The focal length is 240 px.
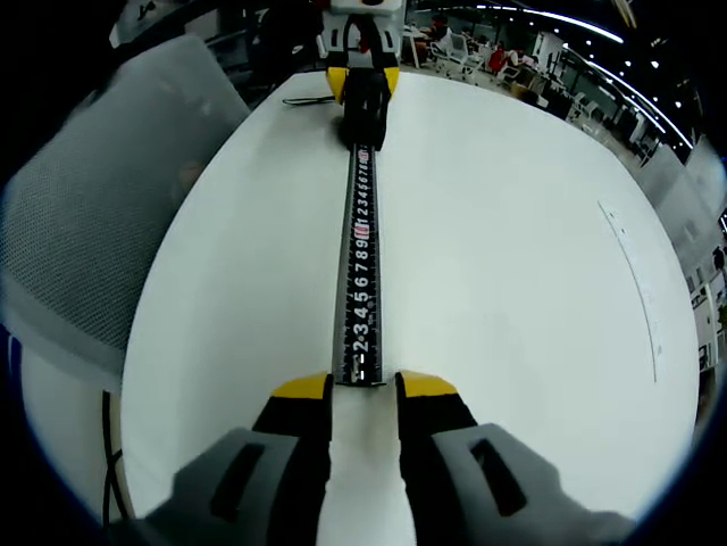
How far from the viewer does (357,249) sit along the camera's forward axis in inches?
6.25

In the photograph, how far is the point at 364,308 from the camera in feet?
0.46

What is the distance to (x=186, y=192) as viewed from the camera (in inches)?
9.01

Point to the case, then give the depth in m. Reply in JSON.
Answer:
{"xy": [364, 96], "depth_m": 0.192}

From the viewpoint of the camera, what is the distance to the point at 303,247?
172 mm

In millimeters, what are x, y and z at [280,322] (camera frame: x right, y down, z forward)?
(-55, 31, 144)

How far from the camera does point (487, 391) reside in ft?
0.41

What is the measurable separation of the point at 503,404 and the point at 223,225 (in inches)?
10.09

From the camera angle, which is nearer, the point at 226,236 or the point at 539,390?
the point at 539,390

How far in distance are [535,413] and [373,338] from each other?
0.426 ft

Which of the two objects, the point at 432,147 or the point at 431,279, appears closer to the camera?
the point at 431,279

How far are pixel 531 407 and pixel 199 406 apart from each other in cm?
22.2

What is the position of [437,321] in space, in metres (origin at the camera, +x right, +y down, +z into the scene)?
(0.046, 0.030, 0.148)

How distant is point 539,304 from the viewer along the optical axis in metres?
0.16

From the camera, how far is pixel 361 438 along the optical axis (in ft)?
0.37

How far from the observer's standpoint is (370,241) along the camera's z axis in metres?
0.16

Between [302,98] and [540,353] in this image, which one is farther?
[302,98]

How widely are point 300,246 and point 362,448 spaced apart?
0.466 feet
